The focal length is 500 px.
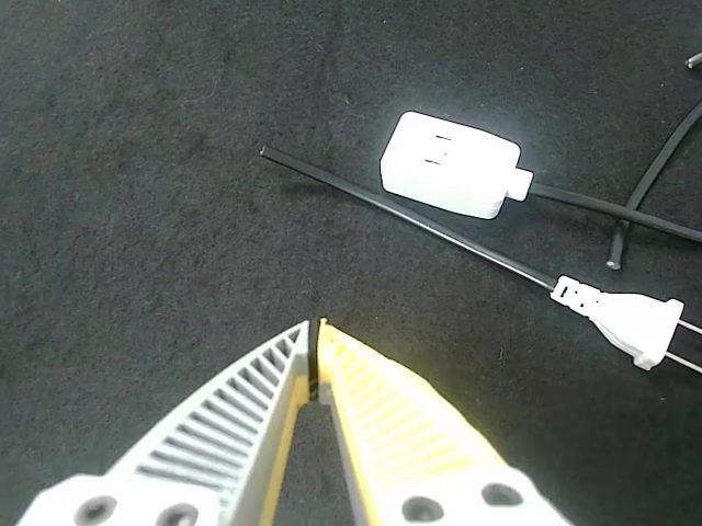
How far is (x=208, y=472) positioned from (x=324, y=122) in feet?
0.59

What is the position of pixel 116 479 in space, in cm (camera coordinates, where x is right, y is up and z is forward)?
(-3.3, -3.3, 7.4)

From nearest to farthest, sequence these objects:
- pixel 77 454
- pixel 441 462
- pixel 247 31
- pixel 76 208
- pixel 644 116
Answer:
pixel 441 462
pixel 77 454
pixel 644 116
pixel 76 208
pixel 247 31

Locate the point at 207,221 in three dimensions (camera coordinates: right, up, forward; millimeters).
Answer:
(-58, 16, 218)

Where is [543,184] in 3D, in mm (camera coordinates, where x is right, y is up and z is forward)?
(83, 30, 204)

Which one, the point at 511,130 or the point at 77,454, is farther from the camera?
the point at 511,130

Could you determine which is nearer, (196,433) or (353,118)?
(196,433)

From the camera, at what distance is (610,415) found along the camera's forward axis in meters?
0.17

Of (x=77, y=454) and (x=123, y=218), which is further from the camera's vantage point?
(x=123, y=218)

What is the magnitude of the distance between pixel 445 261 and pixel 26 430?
176mm

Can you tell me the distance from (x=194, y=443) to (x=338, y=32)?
0.722 ft

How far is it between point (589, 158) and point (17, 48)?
0.30 m

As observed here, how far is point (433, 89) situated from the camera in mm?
229

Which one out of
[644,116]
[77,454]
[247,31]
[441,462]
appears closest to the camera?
[441,462]

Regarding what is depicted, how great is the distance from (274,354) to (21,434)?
0.14 metres

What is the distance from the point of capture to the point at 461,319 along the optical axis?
18.7 cm

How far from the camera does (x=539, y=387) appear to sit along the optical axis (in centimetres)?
17.4

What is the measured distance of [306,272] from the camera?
0.20 m

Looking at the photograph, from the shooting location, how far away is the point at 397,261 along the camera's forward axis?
199 millimetres

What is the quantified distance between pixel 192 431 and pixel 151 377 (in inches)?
4.59

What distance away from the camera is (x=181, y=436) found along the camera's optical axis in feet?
0.28

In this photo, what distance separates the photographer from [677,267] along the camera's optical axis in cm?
18.4

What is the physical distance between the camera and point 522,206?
20.1 centimetres
